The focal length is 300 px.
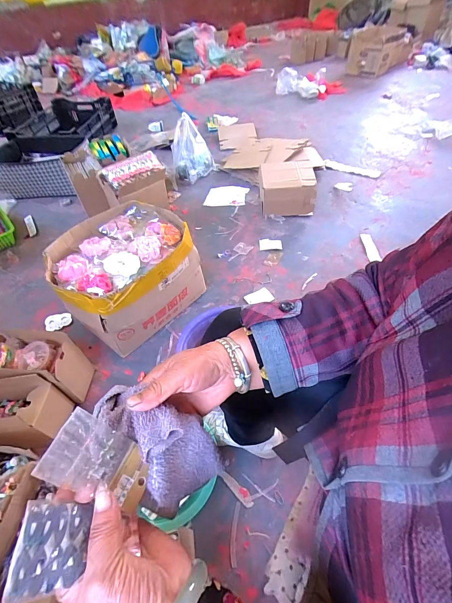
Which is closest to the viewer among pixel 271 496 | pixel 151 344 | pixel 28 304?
pixel 271 496

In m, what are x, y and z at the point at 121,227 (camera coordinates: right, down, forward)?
(-0.325, -0.230, 0.938)

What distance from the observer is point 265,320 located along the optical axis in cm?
32.5

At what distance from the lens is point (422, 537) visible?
0.17 m

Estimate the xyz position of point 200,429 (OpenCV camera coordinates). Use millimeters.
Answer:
(-25, 126, 298)

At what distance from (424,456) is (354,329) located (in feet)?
0.52

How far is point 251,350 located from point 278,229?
107.7cm

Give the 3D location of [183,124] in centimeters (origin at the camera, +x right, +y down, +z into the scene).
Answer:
(-22.4, -93.8, 160.0)

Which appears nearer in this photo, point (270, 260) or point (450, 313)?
point (450, 313)

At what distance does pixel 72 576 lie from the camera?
0.702ft

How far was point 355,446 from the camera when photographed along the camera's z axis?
23.4 cm

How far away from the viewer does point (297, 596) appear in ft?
1.24

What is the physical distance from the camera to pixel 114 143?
1.53m

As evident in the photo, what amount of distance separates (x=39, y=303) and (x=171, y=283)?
23.07 inches

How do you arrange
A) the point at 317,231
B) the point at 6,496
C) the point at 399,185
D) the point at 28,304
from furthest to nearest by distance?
1. the point at 399,185
2. the point at 317,231
3. the point at 28,304
4. the point at 6,496

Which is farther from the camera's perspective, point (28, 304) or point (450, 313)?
point (28, 304)

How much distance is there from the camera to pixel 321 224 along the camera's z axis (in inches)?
52.15

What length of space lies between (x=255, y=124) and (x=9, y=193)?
63.09 inches

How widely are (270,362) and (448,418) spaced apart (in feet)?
0.53

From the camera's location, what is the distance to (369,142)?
184.8 centimetres

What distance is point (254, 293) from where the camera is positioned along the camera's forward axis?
107.0 centimetres

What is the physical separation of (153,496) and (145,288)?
1.947ft
